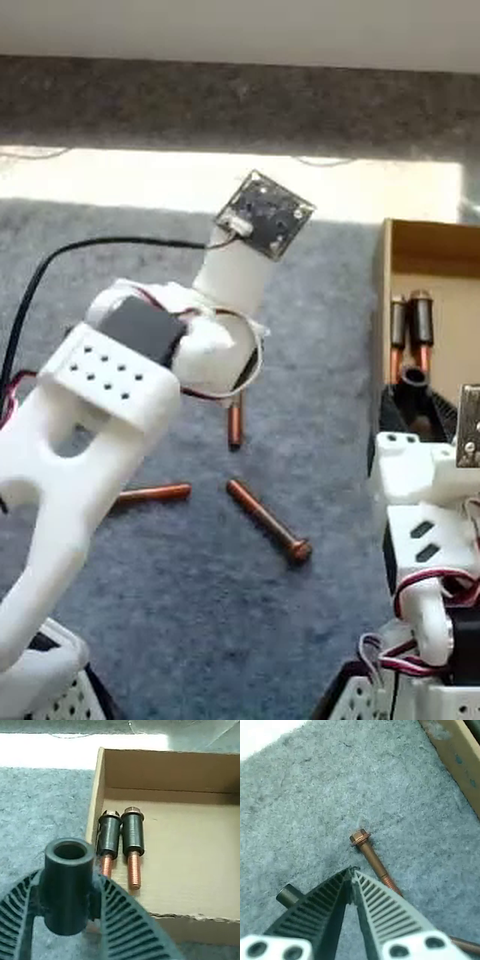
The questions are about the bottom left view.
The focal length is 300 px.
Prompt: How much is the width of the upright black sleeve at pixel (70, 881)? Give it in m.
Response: 0.019 m

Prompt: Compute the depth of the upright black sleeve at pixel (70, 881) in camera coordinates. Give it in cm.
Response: 10.1 cm

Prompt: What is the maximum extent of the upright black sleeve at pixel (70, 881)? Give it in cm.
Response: 3.7 cm

